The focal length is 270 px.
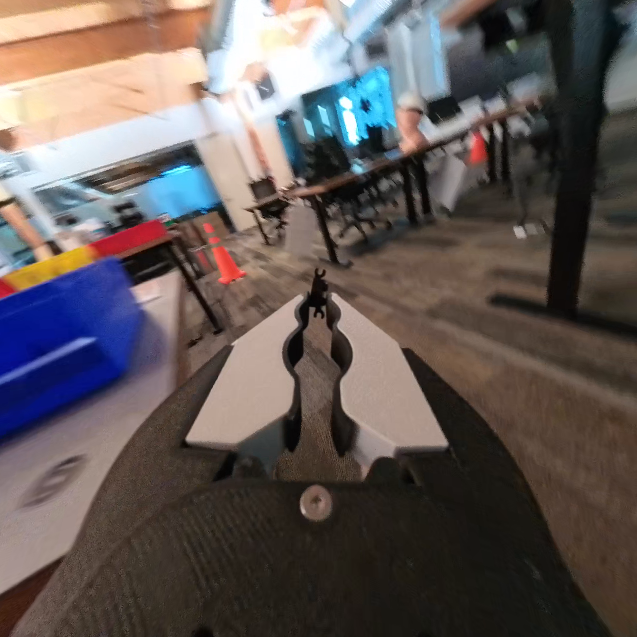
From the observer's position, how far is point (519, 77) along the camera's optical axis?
13.092 feet

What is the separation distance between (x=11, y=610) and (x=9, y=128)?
697.9cm

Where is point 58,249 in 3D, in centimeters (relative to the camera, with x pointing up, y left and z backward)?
(53.9, 204.3, -210.3)

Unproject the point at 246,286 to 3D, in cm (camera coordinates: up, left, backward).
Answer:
(34.4, 78.3, -290.0)

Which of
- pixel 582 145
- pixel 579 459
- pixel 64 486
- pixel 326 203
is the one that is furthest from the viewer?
pixel 326 203

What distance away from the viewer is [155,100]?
493.5cm

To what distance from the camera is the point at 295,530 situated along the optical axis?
0.152 feet

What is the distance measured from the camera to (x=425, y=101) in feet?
8.62

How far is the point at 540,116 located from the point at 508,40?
296.7 centimetres

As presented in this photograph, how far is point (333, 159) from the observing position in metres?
2.27

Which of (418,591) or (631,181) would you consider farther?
(631,181)

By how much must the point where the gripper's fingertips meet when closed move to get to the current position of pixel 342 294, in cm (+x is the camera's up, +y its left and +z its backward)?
(16.3, -17.8, -179.6)

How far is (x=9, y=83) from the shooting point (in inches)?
133.53

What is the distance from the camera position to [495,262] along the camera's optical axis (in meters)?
1.64

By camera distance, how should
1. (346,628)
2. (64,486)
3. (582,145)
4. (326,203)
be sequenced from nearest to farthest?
(346,628), (64,486), (582,145), (326,203)

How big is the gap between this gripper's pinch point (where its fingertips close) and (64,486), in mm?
203

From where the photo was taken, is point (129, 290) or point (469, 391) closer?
point (129, 290)

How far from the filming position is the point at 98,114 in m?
4.63

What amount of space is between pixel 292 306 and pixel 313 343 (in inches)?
55.40

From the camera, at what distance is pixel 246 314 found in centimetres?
223.8

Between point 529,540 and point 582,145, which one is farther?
point 582,145

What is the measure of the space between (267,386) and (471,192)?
384.4cm

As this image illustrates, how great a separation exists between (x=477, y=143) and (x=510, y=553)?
6.02 m

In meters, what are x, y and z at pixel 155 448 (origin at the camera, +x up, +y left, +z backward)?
(-0.031, 0.038, -0.063)

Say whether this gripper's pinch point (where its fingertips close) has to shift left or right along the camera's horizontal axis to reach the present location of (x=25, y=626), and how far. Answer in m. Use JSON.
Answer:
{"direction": "left", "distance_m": 0.044}

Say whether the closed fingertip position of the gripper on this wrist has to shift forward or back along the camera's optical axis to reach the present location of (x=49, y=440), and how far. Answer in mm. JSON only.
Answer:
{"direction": "forward", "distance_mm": 67}

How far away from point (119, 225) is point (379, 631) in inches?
98.58
